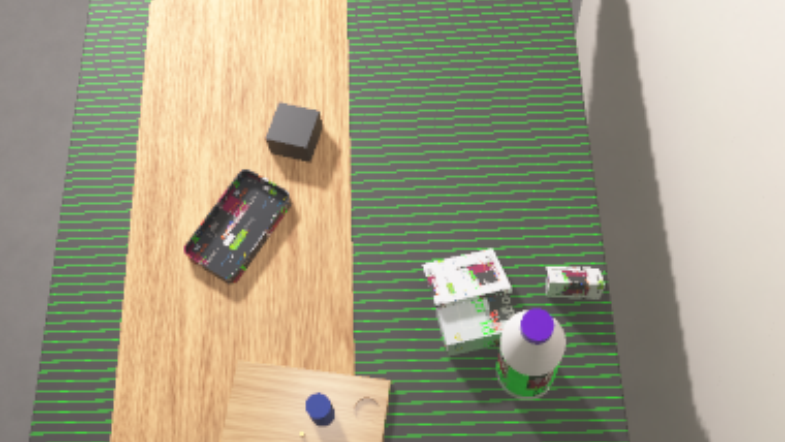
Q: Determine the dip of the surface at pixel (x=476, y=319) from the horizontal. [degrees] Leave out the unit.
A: 0
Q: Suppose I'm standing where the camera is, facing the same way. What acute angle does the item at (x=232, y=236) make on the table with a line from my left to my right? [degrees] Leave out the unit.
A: 58
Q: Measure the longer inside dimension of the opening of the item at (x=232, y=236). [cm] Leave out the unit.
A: 12
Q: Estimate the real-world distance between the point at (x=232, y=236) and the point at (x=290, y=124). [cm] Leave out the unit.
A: 15
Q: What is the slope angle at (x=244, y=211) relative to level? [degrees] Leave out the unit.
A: 0
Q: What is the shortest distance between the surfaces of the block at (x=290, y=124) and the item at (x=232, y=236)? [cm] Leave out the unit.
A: 4
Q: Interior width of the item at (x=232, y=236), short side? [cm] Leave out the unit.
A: 7
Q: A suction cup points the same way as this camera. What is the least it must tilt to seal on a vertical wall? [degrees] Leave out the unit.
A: 66
